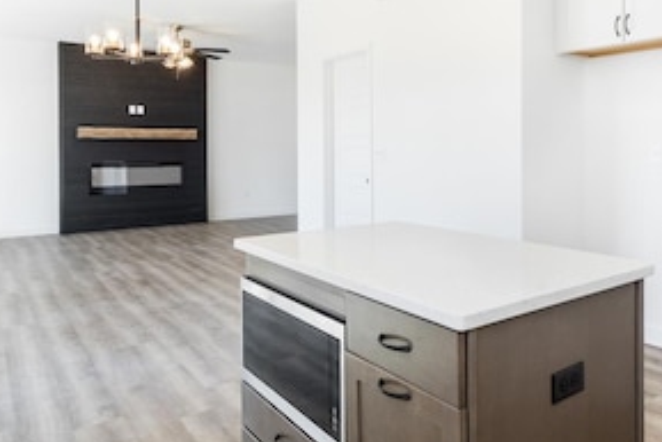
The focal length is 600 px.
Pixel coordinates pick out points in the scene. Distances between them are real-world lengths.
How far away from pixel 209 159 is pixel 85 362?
22.0 ft

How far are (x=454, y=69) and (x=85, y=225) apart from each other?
714 cm

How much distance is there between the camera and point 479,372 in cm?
125

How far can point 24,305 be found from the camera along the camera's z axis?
572 centimetres

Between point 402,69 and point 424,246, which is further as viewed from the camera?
point 402,69

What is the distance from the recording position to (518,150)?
11.5 feet

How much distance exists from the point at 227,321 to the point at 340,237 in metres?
2.70

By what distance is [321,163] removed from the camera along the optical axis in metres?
6.25

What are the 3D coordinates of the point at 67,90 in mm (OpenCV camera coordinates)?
(-3544, -1919, 9463)

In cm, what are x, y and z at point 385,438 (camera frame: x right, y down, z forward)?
(15, 52, 152)

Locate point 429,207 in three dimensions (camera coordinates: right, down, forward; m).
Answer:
(0.77, -0.11, 4.51)

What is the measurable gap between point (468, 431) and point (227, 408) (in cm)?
220

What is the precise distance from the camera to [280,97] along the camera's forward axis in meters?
10.9

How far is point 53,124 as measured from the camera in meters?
9.74

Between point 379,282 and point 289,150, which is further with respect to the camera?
point 289,150

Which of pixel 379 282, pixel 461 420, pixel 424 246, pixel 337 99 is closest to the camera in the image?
pixel 461 420

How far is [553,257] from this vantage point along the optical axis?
1697mm

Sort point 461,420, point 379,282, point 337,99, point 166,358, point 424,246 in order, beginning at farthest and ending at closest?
point 337,99, point 166,358, point 424,246, point 379,282, point 461,420

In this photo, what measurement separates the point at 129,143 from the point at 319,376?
8.64 m

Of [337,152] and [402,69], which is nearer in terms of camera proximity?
[402,69]

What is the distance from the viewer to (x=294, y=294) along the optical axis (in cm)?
197

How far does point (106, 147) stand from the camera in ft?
31.8

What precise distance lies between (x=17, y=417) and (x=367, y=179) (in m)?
3.01
